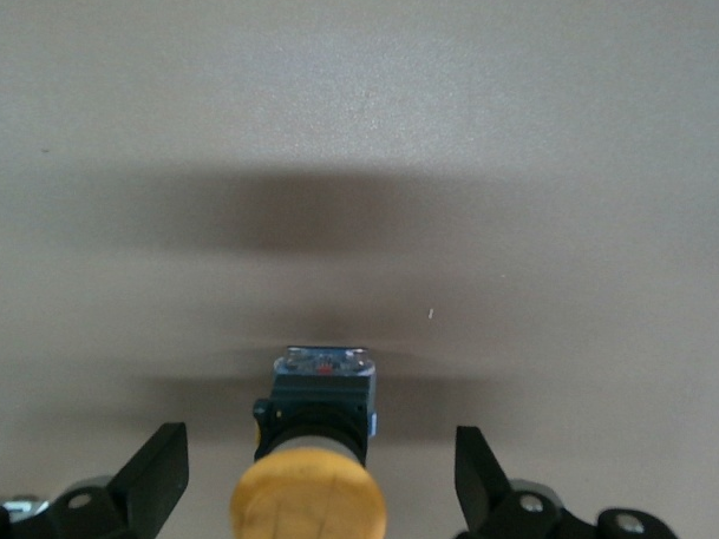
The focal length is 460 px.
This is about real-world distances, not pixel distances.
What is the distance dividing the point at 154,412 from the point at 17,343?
59 mm

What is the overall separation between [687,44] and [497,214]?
0.086 meters

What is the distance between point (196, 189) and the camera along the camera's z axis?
0.541ft

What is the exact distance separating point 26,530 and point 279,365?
0.080 m

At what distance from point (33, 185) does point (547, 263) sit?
192 mm

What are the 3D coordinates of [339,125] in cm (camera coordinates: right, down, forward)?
(-0.7, -5.1, 16.2)

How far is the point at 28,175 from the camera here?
163 mm

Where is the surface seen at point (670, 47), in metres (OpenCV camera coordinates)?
(0.108, -0.077, 0.158)

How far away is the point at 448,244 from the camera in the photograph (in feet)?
0.562

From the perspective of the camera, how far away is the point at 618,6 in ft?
0.510

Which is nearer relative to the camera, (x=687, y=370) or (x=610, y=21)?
(x=610, y=21)

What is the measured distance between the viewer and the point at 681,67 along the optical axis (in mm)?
160

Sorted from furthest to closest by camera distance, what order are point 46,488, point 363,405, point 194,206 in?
point 46,488, point 194,206, point 363,405

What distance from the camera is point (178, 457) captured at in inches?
5.57

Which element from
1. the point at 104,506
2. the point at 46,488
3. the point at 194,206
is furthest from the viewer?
the point at 46,488

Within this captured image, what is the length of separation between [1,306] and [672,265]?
0.258 metres

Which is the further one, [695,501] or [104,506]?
[695,501]

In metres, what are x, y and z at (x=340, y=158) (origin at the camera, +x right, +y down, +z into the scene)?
(-0.007, -0.040, 0.164)

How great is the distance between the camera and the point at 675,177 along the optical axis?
16.8 centimetres

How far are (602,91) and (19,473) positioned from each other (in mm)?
273

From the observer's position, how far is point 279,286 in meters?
0.173

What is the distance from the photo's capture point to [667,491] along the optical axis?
0.196 metres
